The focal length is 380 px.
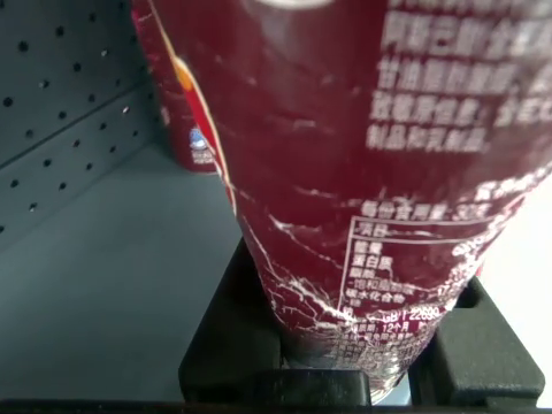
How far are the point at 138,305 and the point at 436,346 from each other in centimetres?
23.4

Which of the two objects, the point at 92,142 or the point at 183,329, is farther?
the point at 92,142

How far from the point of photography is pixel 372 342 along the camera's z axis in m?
0.071

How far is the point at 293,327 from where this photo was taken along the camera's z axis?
73mm

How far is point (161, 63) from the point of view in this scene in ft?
0.793

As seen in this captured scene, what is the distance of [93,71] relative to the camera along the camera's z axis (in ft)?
0.935

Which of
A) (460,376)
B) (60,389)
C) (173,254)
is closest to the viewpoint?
(460,376)

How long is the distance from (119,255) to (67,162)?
8.1 centimetres

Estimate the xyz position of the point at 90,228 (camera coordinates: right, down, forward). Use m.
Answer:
(-0.143, 0.017, 0.303)

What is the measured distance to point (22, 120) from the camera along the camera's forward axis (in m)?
0.258

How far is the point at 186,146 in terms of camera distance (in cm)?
29.9

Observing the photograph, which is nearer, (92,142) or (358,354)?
(358,354)

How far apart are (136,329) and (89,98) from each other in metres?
0.171

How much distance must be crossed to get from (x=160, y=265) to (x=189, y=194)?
0.214 ft

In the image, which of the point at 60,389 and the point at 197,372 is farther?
the point at 60,389

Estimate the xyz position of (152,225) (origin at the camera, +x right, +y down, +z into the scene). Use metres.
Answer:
(-0.097, 0.015, 0.306)

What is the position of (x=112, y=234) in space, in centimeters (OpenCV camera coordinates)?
(-12.6, 2.1, 30.2)

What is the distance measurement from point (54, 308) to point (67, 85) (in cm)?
15.4

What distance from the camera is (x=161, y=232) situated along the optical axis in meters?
0.302

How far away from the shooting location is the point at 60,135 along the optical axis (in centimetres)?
28.4

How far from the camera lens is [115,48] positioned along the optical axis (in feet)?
0.956

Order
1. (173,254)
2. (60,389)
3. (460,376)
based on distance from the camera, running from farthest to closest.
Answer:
(173,254)
(60,389)
(460,376)

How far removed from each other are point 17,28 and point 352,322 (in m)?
0.267
